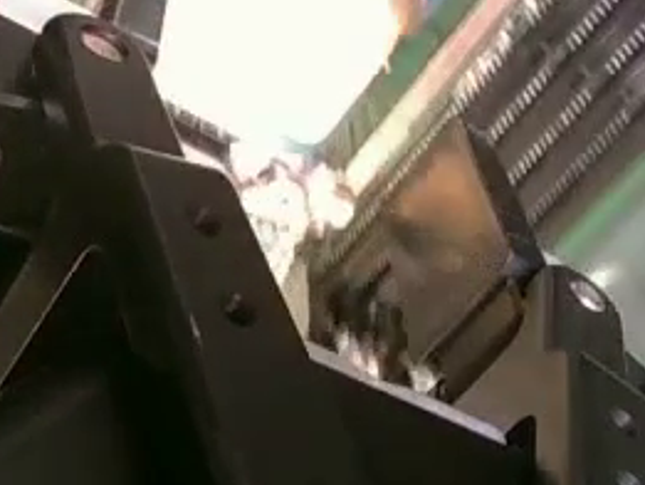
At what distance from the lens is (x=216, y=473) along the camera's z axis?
67 millimetres

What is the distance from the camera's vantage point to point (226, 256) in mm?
84

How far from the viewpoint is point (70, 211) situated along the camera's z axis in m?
0.094

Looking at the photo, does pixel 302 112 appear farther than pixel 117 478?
Yes

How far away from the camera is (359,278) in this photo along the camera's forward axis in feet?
0.707

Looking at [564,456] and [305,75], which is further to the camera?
[305,75]

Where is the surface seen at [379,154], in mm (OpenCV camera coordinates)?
(11, -18, 198)

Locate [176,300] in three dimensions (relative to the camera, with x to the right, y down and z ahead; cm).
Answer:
(-1.1, 0.4, 7.7)

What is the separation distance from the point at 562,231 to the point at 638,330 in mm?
26

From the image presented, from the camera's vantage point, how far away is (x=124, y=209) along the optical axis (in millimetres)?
86

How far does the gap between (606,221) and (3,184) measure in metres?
0.147

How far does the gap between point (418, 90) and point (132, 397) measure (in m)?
0.125

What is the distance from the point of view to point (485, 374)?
118 mm

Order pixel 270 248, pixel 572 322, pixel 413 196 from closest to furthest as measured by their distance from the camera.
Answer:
1. pixel 572 322
2. pixel 413 196
3. pixel 270 248

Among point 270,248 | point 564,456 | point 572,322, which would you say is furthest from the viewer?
point 270,248

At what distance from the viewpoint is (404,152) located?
7.79 inches

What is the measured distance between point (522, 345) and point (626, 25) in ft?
0.307

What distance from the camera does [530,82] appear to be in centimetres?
19.0

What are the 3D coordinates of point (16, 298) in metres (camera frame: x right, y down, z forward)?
(-0.031, 0.006, 0.099)

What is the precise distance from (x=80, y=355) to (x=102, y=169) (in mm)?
19

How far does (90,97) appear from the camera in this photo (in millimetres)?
98

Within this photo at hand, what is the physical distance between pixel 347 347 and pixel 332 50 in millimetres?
69

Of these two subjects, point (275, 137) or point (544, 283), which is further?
point (275, 137)
